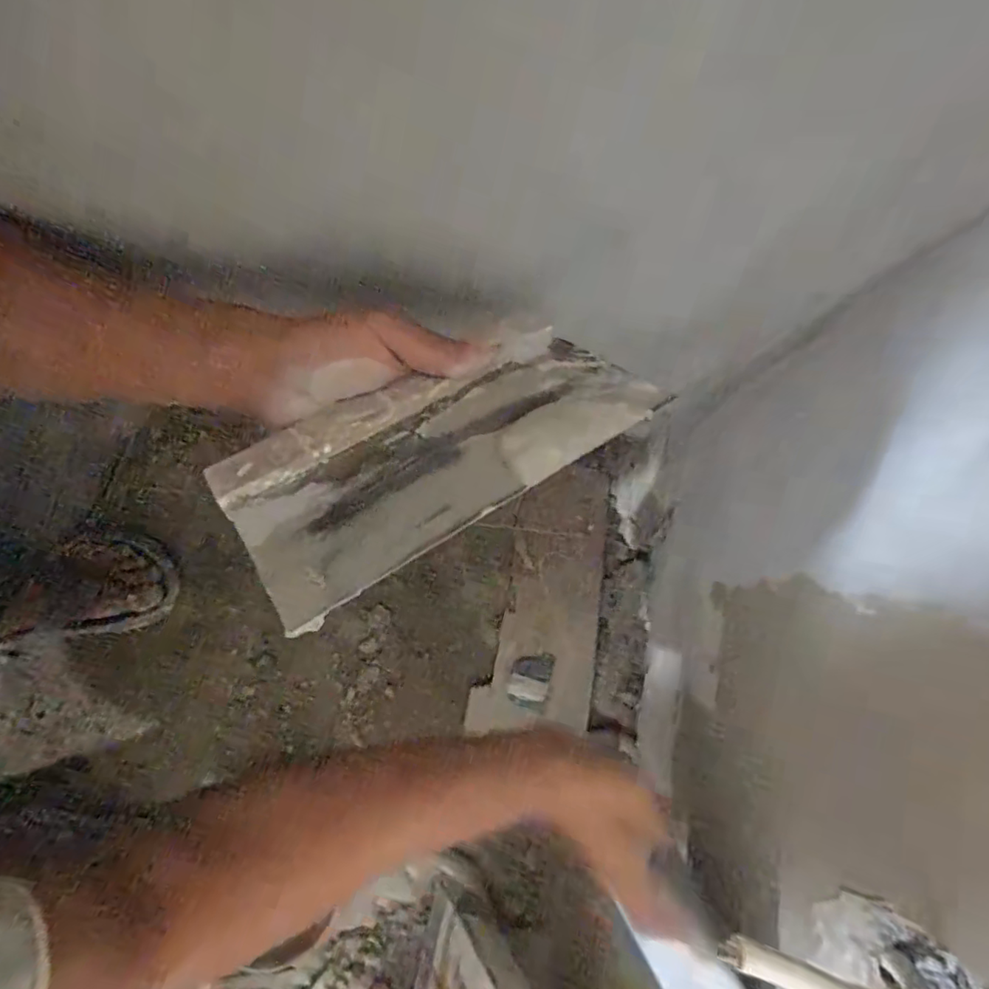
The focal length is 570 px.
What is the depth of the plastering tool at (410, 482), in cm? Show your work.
Opposite edges: (267, 595), (662, 390)
True size parallel to the image plane ≈ 20.9 cm
Size in the image = √((662 - 267)² + (595 - 390)²) = 445 px
Distance from the camera = focal length · true size / size in the image = 570 · 20.9 / 445 = 26.8 cm
